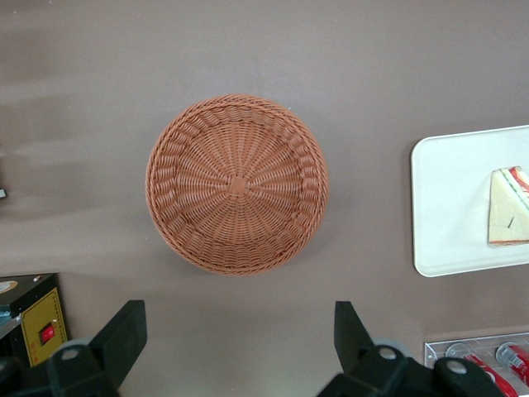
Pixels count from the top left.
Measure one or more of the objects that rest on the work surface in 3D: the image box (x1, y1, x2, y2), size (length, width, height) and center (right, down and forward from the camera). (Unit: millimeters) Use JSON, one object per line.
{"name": "brown wicker basket", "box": [146, 94, 328, 275], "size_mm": [282, 282, 59], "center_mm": [-44, -19, 543]}

